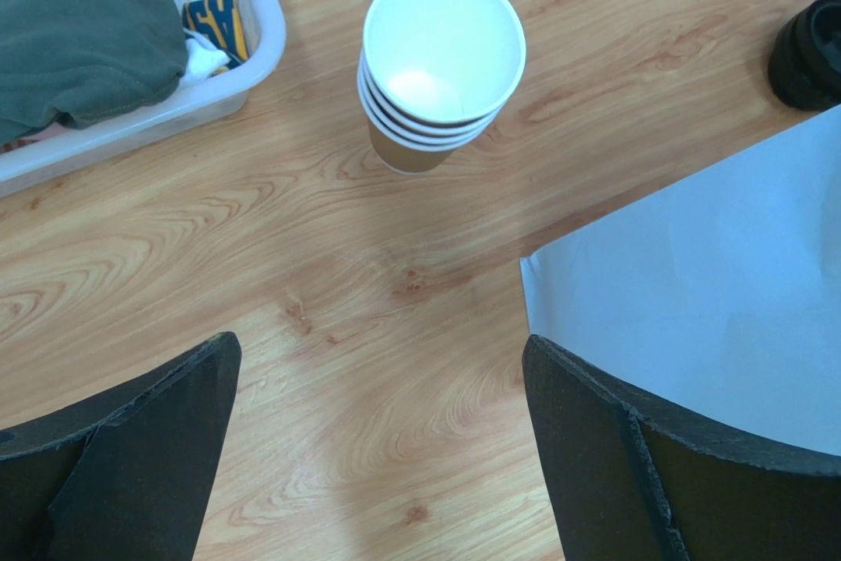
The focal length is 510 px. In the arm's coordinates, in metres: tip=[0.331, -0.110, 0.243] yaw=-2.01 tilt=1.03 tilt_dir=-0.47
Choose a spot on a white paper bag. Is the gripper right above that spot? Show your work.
White paper bag: pixel (703, 293)
Going straight down, the gripper lands at: (362, 356)
Error right in the image ≈ 0.132 m
Error up in the image ≈ 0.025 m
Image right, in the arm's axes = (cos(yaw), sin(yaw)) = (cos(-2.01), sin(-2.01)) = (-0.425, -0.905)
Image up, in the arm's axes = (-sin(yaw), cos(yaw)) = (0.905, -0.425)
Move = error right × image right + error up × image up = 0.132 × (-0.425, -0.905) + 0.025 × (0.905, -0.425) = (-0.033, -0.130) m
Target = tip + move = (0.331, -0.110) + (-0.033, -0.130) = (0.298, -0.240) m
Length of the move = √((-0.033)² + (-0.130)²) = 0.134 m
Lined up (within 0.02 m)? 0.134 ≥ 0.02, so no
